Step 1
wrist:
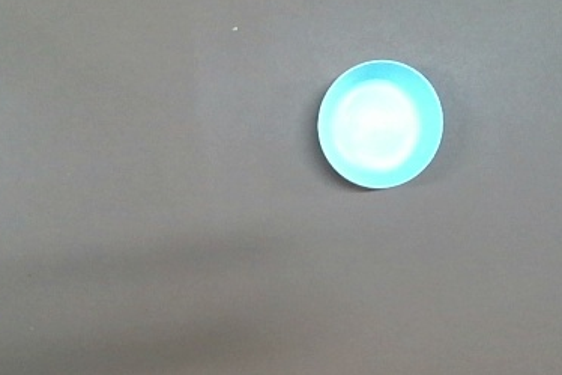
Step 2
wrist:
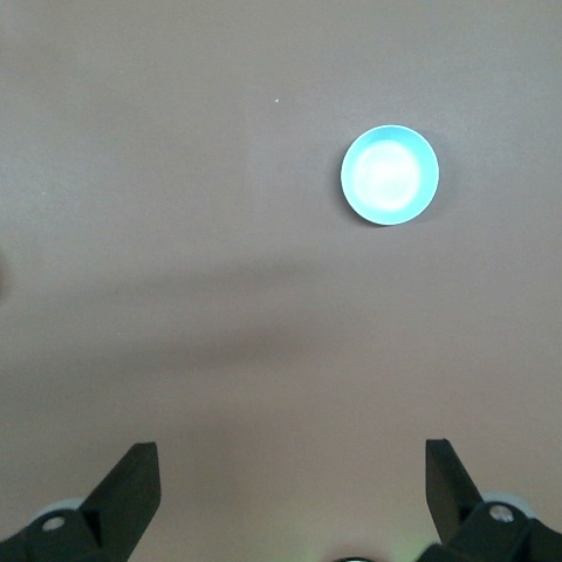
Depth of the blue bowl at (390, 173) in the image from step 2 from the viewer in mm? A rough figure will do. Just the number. 595
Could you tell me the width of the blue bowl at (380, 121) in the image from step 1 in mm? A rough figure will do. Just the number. 127
